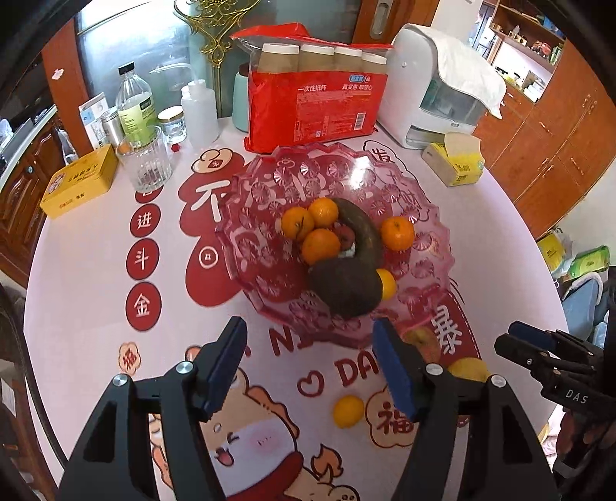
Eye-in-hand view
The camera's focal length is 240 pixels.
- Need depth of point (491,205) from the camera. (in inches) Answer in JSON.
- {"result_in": 17.2}
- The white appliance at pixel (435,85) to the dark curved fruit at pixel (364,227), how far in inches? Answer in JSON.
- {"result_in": 13.4}
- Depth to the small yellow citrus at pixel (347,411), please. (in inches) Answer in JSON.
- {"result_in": 7.7}
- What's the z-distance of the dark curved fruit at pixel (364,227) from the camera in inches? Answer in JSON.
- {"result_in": 11.5}
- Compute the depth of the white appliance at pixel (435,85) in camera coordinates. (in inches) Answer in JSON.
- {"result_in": 12.1}
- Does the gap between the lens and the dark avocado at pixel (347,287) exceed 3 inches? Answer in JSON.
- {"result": true}
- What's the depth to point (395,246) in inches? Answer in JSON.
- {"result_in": 11.0}
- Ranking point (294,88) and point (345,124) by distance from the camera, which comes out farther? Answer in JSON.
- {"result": "point (345,124)"}
